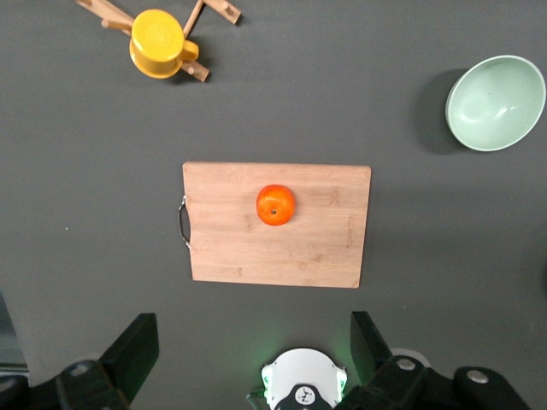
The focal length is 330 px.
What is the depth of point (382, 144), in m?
0.564
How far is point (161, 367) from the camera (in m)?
0.758
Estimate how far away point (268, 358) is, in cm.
72.7
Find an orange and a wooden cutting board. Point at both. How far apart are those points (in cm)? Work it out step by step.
Orange: pixel (275, 205), depth ~ 54.3 cm
Wooden cutting board: pixel (275, 254), depth ~ 63.4 cm
Offset in the image plane ~ 9.4 cm
Depth offset = 63.4 - 54.3 = 9.1 cm
Straight-line distance = sqrt(offset in the image plane**2 + depth offset**2) = sqrt(9.4**2 + 9.1**2) = 13.1 cm
